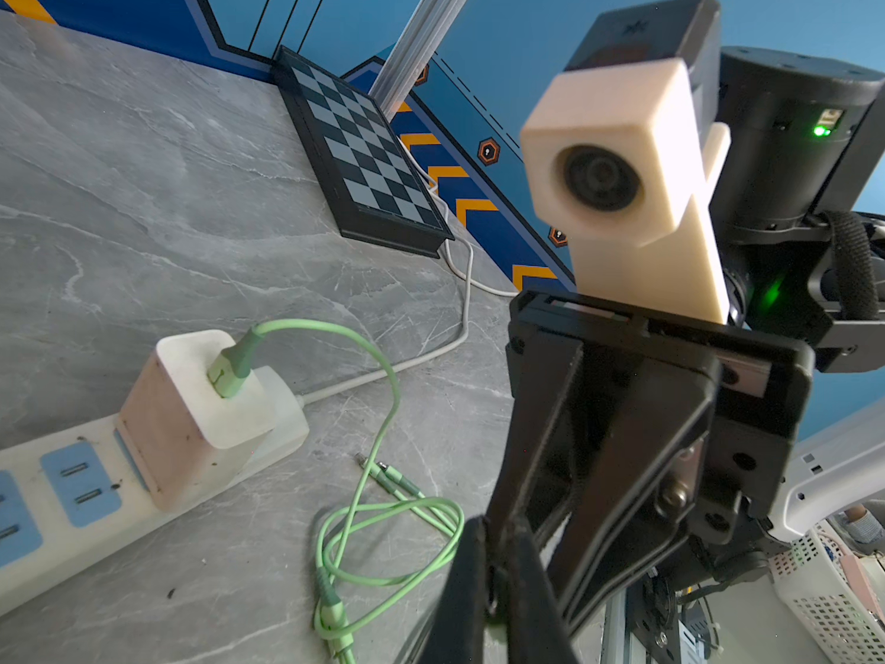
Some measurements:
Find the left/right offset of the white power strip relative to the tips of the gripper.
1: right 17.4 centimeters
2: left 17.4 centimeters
2
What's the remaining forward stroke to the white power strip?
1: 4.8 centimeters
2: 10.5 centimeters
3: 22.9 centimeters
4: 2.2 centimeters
1
